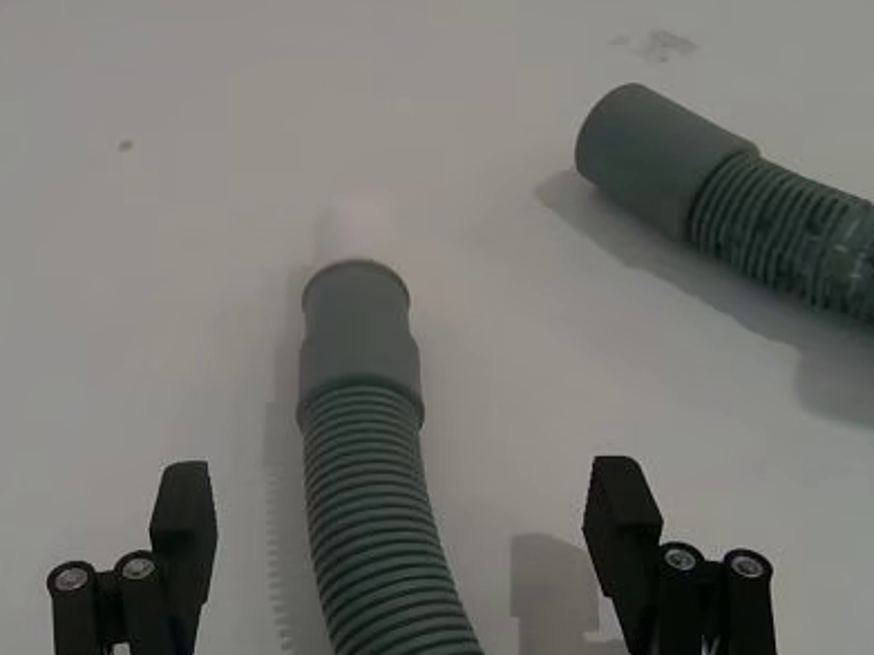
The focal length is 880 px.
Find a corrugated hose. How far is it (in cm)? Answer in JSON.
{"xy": [381, 542], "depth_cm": 14.8}
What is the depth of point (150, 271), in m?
0.229
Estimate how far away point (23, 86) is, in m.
0.302
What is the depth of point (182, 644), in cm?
12.5
